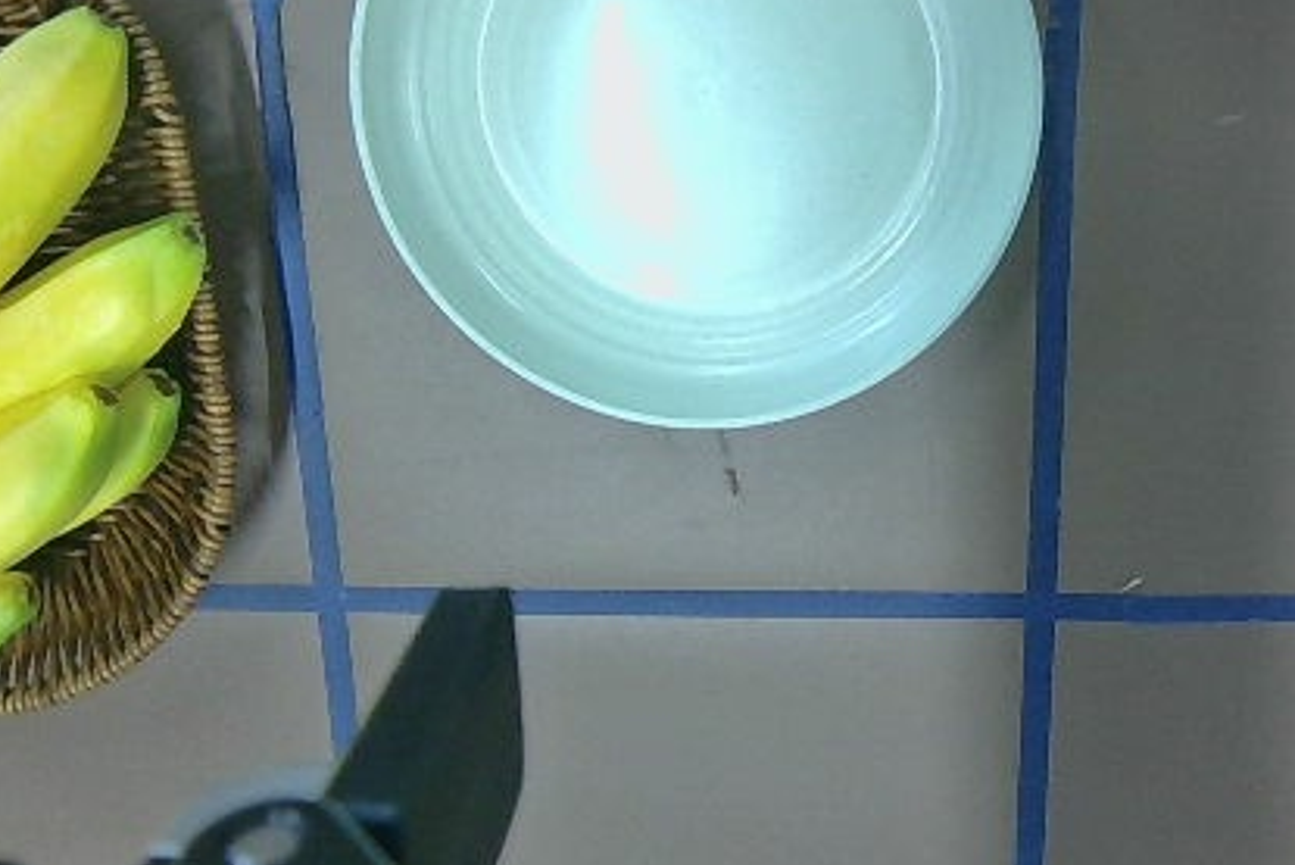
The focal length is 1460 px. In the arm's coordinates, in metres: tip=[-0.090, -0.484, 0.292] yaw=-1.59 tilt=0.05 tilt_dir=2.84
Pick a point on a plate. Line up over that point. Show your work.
Plate: at (694, 32)
Spot straight below the gripper: (921, 148)
Gap right in the picture ≈ -0.067 m
Gap up in the picture ≈ 0.035 m
Picture right, in the arm's axes = (cos(yaw), sin(yaw)) = (cos(-1.59), sin(-1.59)) = (-0.019, -1.000)
Picture up, in the arm's axes = (-sin(yaw), cos(yaw)) = (1.000, -0.019)
Move = gap right · picture right + gap up · picture up = -0.067 · (-0.019, -1.000) + 0.035 · (1.000, -0.019) = (0.036, 0.066) m
Target = tip + move = (-0.090, -0.484) + (0.036, 0.066) = (-0.054, -0.418) m
Distance to move = √(0.036² + 0.066²) = 0.075 m
Lined up already (within 0.02 m)? 0.075 ≥ 0.02, so no
